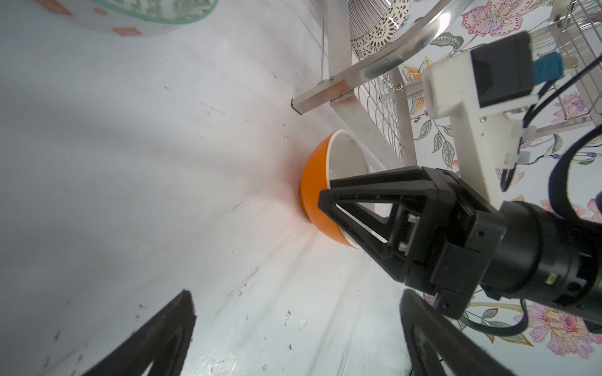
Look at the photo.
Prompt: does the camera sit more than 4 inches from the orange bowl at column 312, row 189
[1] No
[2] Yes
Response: 2

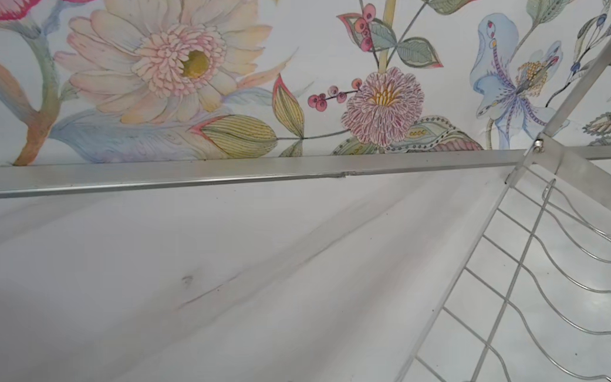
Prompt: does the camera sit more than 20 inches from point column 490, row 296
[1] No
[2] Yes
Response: 1

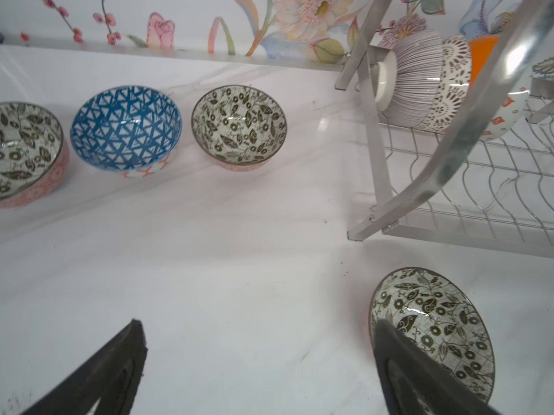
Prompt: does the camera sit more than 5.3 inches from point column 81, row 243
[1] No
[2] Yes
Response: 2

